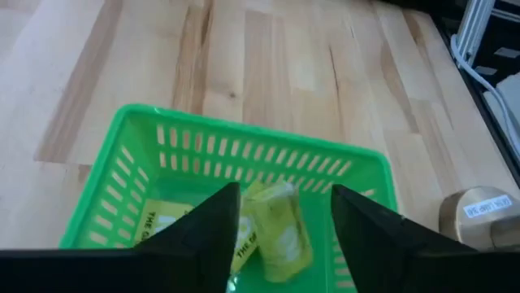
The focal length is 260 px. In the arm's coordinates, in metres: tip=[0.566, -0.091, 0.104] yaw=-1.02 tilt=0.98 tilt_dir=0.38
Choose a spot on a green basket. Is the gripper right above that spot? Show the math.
Green basket: pixel (174, 154)
Going straight down, the gripper lands at: (246, 247)
Error right in the image: about -0.056 m
Error up in the image: about 0.053 m
Image right, in the arm's axes = (cos(yaw), sin(yaw)) = (cos(-1.02), sin(-1.02)) = (0.523, -0.852)
Image up, in the arm's axes = (-sin(yaw), cos(yaw)) = (0.852, 0.523)
Move = error right * image right + error up * image up = -0.056 * (0.523, -0.852) + 0.053 * (0.852, 0.523) = (0.016, 0.075) m
Target = tip + move = (0.566, -0.091) + (0.016, 0.075) = (0.582, -0.016) m
Length of the move = sqrt(0.016^2 + 0.075^2) = 0.077 m
Lined up (within 0.02 m)? 0.077 >= 0.02, so no
